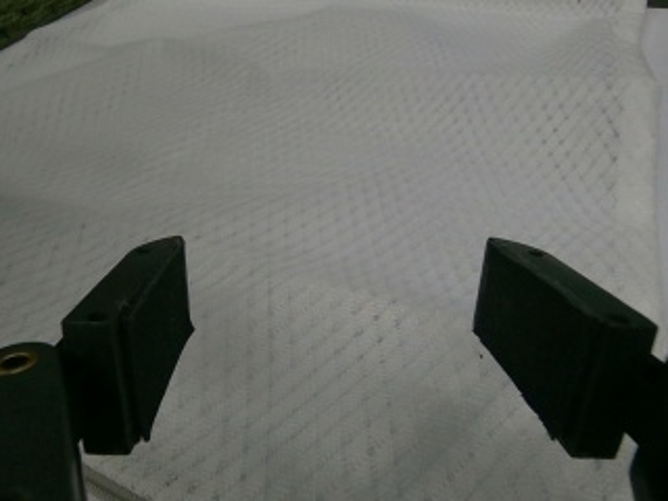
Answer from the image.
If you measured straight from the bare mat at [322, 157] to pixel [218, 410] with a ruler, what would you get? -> 12.6 centimetres
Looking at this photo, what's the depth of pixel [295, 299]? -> 15.5 centimetres
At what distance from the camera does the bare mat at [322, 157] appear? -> 21.2 centimetres
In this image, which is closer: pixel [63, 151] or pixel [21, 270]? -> pixel [21, 270]
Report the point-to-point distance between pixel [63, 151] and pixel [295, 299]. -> 15.5 centimetres
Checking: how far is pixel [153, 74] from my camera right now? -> 26.9 centimetres
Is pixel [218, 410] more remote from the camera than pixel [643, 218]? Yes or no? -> no
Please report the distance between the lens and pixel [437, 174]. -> 20.1 centimetres
